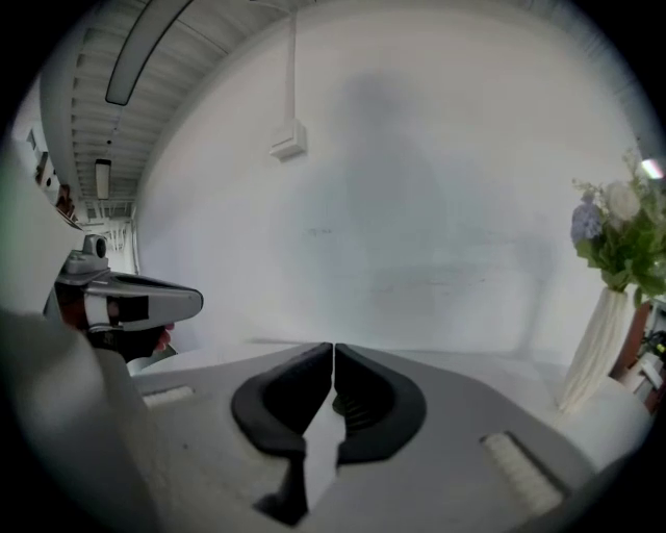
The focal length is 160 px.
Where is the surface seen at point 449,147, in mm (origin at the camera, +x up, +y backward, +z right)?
(263, -251, 253)

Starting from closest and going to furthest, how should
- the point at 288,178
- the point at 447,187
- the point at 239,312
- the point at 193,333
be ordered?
the point at 447,187, the point at 288,178, the point at 239,312, the point at 193,333

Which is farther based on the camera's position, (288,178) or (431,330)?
(288,178)

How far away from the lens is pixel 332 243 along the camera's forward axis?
0.377 meters

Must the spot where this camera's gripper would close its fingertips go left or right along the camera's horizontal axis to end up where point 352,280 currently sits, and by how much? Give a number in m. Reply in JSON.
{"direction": "right", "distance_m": 0.050}

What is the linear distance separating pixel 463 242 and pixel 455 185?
122mm

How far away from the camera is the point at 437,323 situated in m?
0.317

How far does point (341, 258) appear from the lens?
0.374 meters

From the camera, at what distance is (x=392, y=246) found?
1.086 ft

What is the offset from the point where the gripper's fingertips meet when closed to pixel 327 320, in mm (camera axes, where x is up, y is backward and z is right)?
(-93, -305, -12)

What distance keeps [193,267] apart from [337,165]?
32.49 inches

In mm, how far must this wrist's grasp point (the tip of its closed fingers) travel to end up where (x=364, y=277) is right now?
269

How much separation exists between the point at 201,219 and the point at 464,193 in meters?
0.923

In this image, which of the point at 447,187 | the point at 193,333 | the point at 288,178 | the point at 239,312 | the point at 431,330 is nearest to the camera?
the point at 447,187

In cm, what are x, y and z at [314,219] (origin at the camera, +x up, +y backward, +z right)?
(11.8, -38.2, -4.9)

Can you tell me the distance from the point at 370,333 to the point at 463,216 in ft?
1.141

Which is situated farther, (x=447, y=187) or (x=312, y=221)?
(x=312, y=221)

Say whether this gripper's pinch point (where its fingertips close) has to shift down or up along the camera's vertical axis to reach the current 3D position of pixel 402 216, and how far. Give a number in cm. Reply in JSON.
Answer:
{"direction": "up", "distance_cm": 16.1}

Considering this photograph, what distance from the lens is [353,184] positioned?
338mm

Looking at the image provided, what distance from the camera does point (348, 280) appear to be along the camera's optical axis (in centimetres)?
37.7

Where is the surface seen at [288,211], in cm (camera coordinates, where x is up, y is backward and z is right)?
(14.7, -40.4, -12.3)

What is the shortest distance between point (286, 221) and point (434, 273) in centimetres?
38.8

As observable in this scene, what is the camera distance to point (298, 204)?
15.42 inches

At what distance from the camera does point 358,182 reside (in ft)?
1.094

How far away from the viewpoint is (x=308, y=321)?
0.432 metres

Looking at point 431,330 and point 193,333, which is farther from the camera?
point 193,333

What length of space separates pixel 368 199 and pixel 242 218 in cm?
40.3
